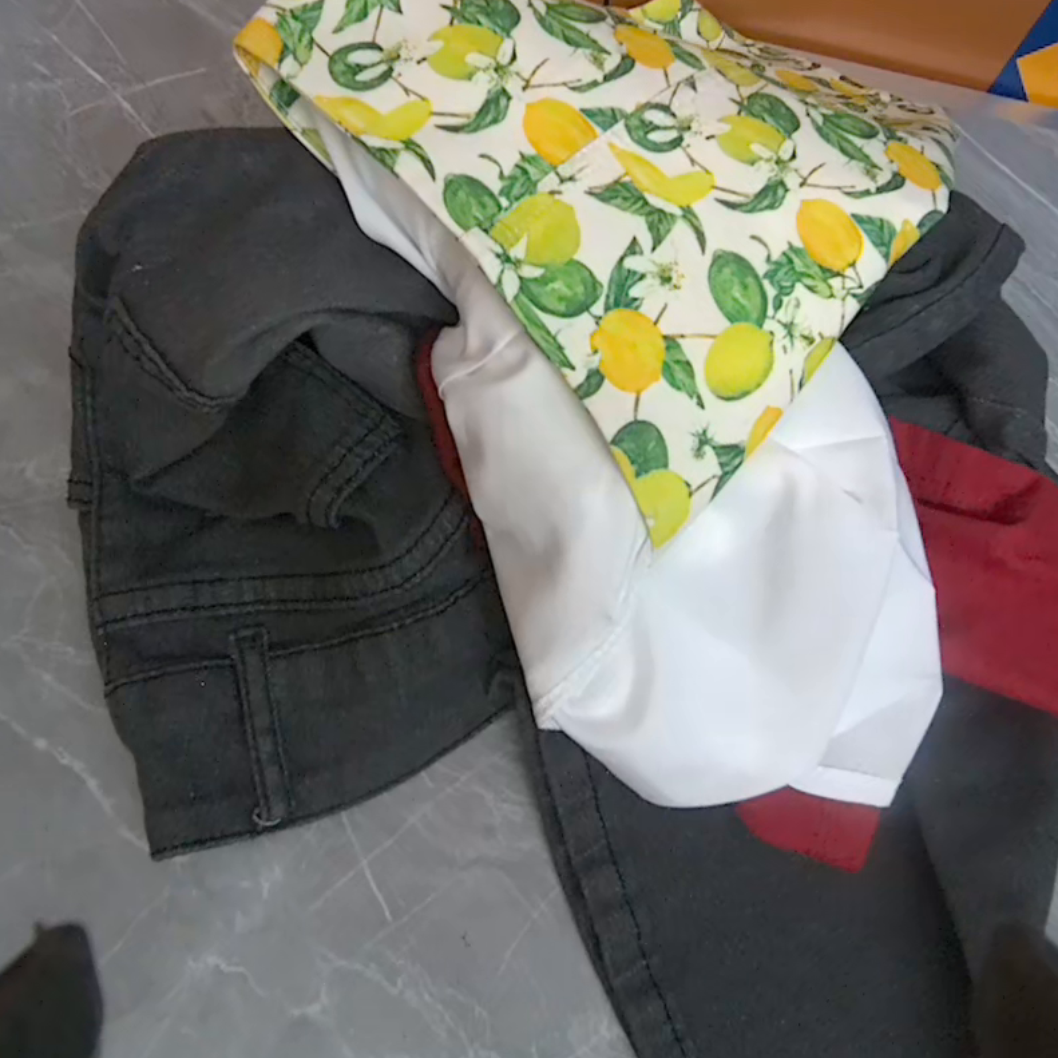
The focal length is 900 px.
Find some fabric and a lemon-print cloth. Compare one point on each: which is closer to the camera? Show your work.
Fabric: at (302, 641), depth ≈ 30.1 cm
Lemon-print cloth: at (686, 190), depth ≈ 27.2 cm
Compare the depths: 27.2 < 30.1
Closer to the camera: lemon-print cloth
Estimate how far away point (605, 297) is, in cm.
25.8
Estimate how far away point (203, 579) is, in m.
0.30
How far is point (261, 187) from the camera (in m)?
0.28
